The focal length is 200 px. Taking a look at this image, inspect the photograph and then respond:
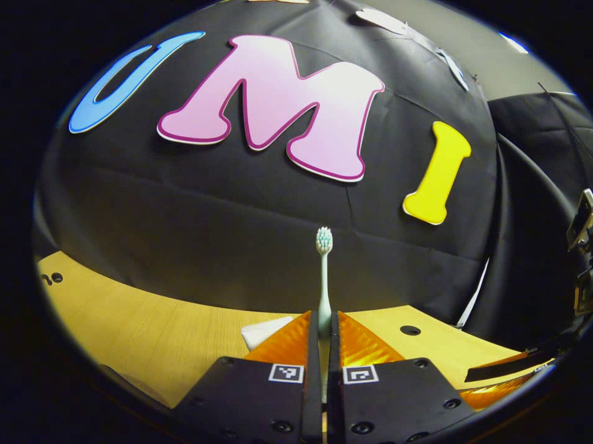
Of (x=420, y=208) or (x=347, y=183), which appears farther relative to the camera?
(x=420, y=208)

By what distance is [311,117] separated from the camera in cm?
28.9

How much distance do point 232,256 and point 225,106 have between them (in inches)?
10.79

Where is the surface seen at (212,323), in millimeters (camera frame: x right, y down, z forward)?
(-166, 212, 304)

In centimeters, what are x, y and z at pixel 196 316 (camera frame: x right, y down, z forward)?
(-19.6, 19.5, 30.0)

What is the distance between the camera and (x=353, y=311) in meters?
0.404

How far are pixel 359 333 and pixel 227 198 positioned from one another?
0.266 m

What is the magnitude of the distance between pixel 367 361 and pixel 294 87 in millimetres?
389

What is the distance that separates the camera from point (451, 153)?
37.8 cm

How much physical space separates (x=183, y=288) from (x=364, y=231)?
1.203ft

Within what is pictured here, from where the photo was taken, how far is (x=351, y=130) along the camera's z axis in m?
0.308

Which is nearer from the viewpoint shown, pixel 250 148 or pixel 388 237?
pixel 250 148

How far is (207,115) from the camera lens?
23.9 cm

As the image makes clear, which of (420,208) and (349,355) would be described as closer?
(349,355)

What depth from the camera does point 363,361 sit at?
66mm

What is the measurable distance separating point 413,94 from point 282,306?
2.068ft

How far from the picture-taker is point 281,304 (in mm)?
355

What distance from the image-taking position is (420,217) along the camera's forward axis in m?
0.386

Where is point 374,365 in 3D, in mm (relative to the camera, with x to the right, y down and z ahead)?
(29, 69, 57)

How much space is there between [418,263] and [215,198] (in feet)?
1.545

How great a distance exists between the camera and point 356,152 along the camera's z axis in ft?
1.049

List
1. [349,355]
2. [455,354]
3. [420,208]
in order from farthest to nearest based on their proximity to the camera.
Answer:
1. [420,208]
2. [455,354]
3. [349,355]

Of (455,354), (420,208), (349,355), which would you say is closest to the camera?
(349,355)
